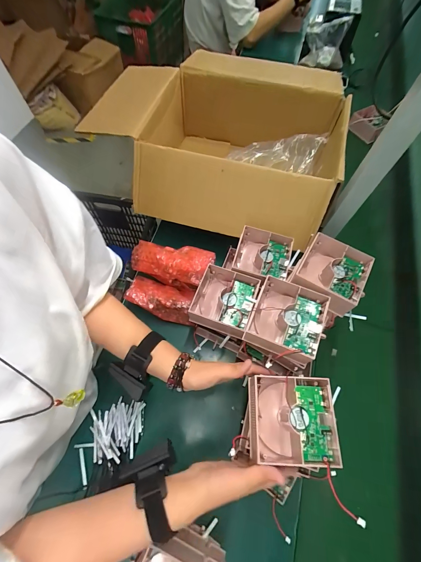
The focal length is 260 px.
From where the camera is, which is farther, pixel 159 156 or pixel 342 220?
pixel 342 220

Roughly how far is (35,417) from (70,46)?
2532mm

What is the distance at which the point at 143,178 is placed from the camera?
53.9 cm

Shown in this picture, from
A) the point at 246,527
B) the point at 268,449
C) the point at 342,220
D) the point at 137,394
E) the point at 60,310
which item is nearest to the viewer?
the point at 60,310

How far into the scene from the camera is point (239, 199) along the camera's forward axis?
0.511 m

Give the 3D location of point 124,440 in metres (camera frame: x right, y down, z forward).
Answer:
(-0.153, 0.283, 0.464)

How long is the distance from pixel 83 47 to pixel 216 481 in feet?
8.541

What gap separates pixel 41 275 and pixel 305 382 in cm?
34.8

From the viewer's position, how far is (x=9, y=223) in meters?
0.195

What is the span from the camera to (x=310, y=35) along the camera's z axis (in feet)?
2.913

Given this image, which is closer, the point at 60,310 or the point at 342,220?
the point at 60,310

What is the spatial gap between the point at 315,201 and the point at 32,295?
1.599ft

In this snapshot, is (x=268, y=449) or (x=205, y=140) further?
(x=205, y=140)

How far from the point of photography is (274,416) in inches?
14.45

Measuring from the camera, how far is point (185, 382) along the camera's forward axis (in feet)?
1.194

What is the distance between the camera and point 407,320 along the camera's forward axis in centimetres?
64.6

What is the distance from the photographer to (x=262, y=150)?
0.668 metres

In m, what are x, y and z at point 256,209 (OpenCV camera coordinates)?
(0.093, -0.143, 0.523)

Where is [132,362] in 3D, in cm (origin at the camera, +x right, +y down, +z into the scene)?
(-11.1, 11.6, 37.1)

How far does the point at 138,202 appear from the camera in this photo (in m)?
0.590

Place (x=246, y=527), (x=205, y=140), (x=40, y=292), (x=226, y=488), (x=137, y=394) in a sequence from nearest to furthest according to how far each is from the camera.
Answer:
1. (x=40, y=292)
2. (x=226, y=488)
3. (x=137, y=394)
4. (x=246, y=527)
5. (x=205, y=140)

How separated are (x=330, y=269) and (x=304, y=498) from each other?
43.3 centimetres

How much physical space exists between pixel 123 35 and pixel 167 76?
6.977ft
